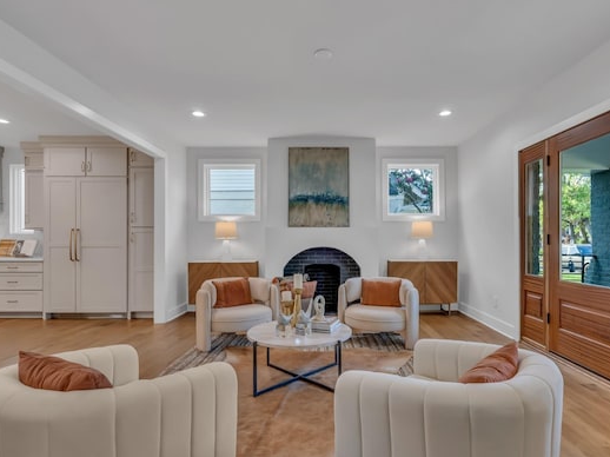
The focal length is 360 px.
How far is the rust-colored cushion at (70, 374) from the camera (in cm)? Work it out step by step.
Edges: (17, 367), (111, 383)
Physical span: about 34.5 cm
Apparent span = sqrt((111 - 17)^2 + (383 - 367)^2) = 95 px
Depth = focal length * physical span / apparent span = 360 * 34.5 / 95 = 130.7 cm
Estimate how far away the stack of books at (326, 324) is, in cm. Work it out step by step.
Edges: (311, 324), (339, 322)
Physical span: about 22.3 cm
Apparent span = sqrt((339 - 311)^2 + (324 - 322)^2) = 28 px
Depth = focal length * physical span / apparent span = 360 * 22.3 / 28 = 286.7 cm
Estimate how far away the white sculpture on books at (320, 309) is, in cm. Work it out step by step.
Edges: (319, 295), (319, 320)
Physical span: about 21.6 cm
Apparent span = 320 - 295 = 25 px
Depth = focal length * physical span / apparent span = 360 * 21.6 / 25 = 311.0 cm
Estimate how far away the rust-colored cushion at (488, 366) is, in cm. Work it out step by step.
Edges: (460, 382), (517, 345)
Physical span: about 27.6 cm
Apparent span = sqrt((517 - 460)^2 + (382 - 345)^2) = 68 px
Depth = focal length * physical span / apparent span = 360 * 27.6 / 68 = 146.1 cm
